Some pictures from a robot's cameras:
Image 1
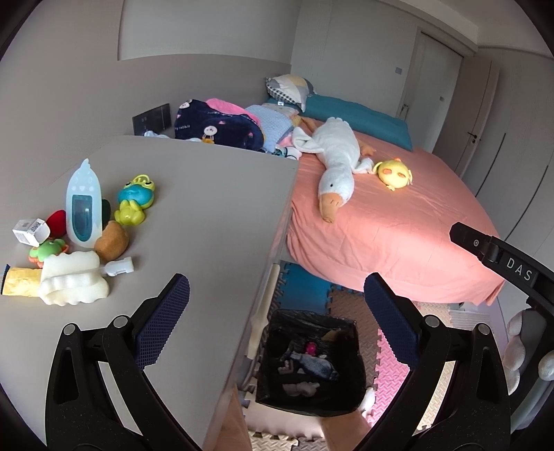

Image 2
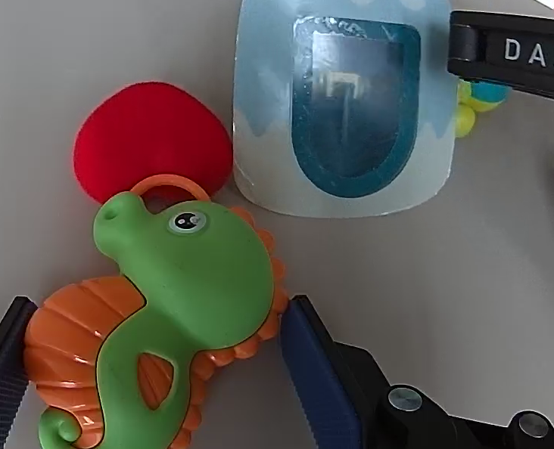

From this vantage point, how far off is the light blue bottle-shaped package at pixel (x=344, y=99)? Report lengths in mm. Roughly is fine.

That's 139 mm.

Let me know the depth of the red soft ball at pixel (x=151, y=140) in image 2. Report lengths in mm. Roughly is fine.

127 mm or so.

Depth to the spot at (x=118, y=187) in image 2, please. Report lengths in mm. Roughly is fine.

About 124 mm.

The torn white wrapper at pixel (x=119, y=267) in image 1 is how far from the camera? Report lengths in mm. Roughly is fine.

Around 163 mm.

